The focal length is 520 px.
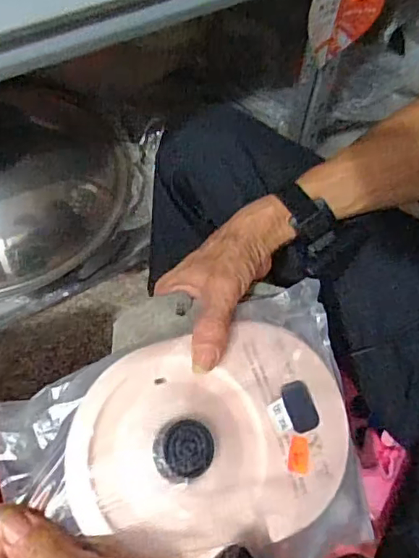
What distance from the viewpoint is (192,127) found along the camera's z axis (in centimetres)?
52.1

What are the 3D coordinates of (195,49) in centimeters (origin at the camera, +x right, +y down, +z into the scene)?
(-2.8, -43.5, 95.0)

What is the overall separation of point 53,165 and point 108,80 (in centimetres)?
23.8

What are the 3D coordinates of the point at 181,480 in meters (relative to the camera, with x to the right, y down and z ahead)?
(-0.017, 0.124, 0.343)

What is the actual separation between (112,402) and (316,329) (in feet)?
0.566

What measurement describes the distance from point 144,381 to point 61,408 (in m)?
0.056

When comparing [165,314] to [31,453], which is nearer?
[31,453]

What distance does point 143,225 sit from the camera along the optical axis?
0.847 meters

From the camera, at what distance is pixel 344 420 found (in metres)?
0.413

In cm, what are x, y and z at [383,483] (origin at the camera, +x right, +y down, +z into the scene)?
(18.4, 21.3, 57.4)

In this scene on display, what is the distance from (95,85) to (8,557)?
80.8 cm

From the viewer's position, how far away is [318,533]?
1.270 feet

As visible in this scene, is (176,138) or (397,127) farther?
(176,138)

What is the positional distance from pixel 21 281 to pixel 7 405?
0.410 m

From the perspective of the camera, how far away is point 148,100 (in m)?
1.004

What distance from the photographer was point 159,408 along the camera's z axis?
1.203 ft

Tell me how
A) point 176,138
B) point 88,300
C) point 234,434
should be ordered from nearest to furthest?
1. point 234,434
2. point 176,138
3. point 88,300

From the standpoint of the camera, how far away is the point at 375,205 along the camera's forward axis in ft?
1.482

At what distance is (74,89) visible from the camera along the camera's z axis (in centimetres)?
92.4

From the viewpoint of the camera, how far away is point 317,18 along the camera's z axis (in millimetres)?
660

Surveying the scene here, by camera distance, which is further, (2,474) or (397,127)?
(397,127)

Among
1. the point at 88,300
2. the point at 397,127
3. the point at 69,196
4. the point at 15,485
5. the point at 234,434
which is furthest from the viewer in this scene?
the point at 88,300

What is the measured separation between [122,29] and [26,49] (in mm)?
104
